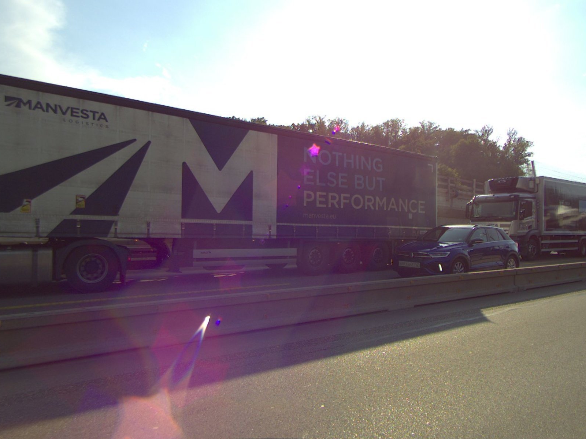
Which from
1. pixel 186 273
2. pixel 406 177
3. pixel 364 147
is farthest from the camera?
pixel 406 177

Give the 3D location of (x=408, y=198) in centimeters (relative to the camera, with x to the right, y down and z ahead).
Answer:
(400, -72, 1284)

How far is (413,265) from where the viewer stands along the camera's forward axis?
32.8 feet

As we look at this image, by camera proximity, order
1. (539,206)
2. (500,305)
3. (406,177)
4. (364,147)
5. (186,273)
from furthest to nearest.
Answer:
(539,206) → (406,177) → (364,147) → (186,273) → (500,305)

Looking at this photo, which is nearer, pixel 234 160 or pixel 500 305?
pixel 500 305

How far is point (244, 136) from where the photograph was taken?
9245 millimetres

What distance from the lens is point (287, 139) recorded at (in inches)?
395

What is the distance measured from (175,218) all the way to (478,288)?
6.84m

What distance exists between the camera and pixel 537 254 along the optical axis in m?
18.9

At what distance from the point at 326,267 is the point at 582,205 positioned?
666 inches

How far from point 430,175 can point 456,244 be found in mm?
4655

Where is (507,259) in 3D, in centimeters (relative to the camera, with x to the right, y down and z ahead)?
(631, 113, 1100)

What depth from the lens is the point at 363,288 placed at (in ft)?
20.0

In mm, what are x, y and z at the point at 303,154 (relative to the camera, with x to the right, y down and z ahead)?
(280, -1776, 10299)

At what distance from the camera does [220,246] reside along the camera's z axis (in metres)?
9.29

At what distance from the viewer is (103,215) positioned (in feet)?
24.1

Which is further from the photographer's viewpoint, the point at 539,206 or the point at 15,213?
the point at 539,206

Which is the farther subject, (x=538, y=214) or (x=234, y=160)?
(x=538, y=214)

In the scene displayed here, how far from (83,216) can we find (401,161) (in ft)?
32.6

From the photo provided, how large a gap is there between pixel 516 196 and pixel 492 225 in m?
1.58

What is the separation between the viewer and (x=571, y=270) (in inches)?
426

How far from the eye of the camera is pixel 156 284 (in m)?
7.96

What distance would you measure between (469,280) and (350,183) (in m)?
4.60
